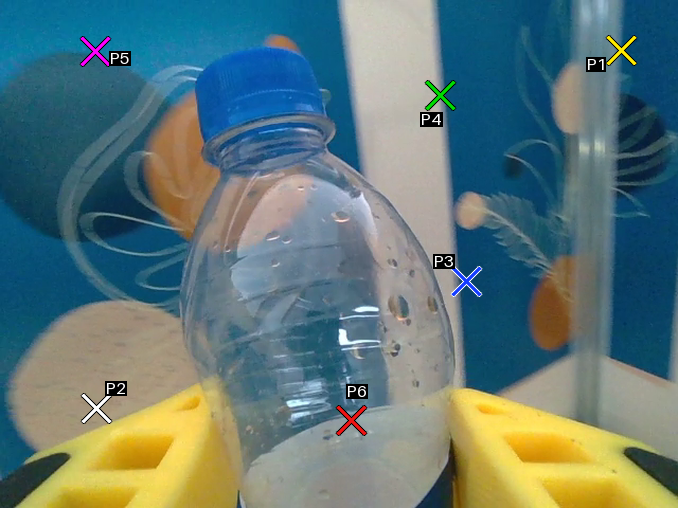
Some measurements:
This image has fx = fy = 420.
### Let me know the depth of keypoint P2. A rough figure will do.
approx. 401 mm

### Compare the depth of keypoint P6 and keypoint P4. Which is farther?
keypoint P4

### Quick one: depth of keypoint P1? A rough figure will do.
approx. 583 mm

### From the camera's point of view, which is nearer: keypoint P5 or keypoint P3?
keypoint P5

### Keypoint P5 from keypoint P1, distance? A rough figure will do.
approx. 659 mm

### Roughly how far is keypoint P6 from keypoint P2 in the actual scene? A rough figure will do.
approx. 426 mm

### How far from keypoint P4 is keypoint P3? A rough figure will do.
approx. 253 mm

